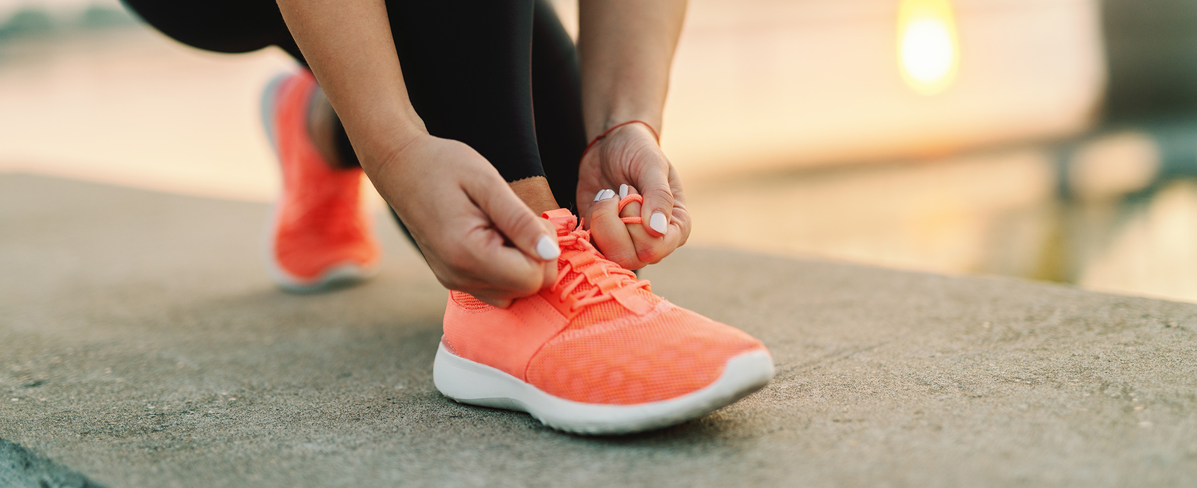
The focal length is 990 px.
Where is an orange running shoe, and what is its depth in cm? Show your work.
Location: (595, 350)
Opposite edges: (444, 336), (772, 365)
Apparent size = √((772 − 444)² + (365 − 336)²) = 329 px
True size ≈ 22.7 cm
Depth = focal length × true size ÷ apparent size = 990 × 22.7 ÷ 329 = 68.3 cm
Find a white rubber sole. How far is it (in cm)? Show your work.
Location: (595, 415)
Opposite edges: (437, 389), (767, 382)
Apparent size = √((767 − 437)² + (389 − 382)²) = 330 px
True size ≈ 22.1 cm
Depth = focal length × true size ÷ apparent size = 990 × 22.1 ÷ 330 = 66.3 cm
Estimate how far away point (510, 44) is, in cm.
77.8
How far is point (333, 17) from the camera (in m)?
0.69
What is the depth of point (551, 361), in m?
0.69
